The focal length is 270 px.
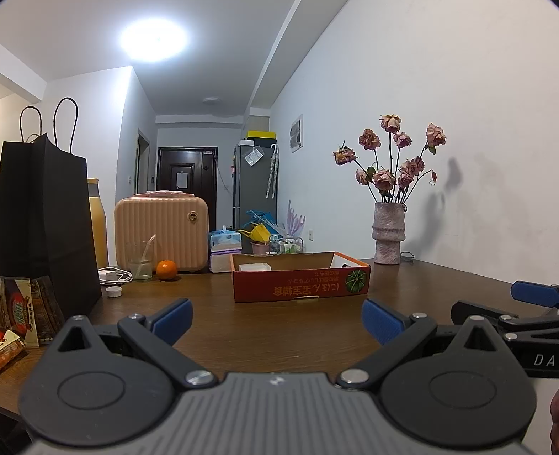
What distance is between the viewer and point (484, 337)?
7.0 centimetres

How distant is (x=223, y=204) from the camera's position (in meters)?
4.93

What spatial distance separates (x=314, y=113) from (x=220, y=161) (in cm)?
301.7

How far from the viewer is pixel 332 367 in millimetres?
306

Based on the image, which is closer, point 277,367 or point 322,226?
point 277,367

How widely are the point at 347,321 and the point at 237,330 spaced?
199 millimetres

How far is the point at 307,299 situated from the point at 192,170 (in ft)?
15.30

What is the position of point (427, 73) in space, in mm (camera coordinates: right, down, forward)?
(654, -685, 895)

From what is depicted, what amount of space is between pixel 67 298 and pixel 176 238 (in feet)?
1.47

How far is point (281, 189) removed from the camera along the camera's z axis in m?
3.23

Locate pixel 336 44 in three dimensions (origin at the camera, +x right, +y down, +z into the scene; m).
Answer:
(0.448, -1.438, 1.691)

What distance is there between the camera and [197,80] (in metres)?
3.10

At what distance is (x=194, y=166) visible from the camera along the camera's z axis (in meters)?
4.75

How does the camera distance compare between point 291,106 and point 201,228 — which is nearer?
point 201,228

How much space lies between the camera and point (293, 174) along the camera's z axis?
111.17 inches

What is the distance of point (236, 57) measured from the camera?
2595 mm

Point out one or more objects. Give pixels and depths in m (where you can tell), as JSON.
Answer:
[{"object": "straw", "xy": [147, 246], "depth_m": 0.712}, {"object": "black paper bag", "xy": [44, 225]}, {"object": "brown table", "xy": [280, 332], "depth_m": 0.415}, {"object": "pink case", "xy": [161, 229], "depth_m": 0.744}, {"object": "red cardboard box", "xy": [301, 283], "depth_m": 0.574}, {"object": "white cable", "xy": [114, 275]}]

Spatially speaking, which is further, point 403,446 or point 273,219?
point 273,219
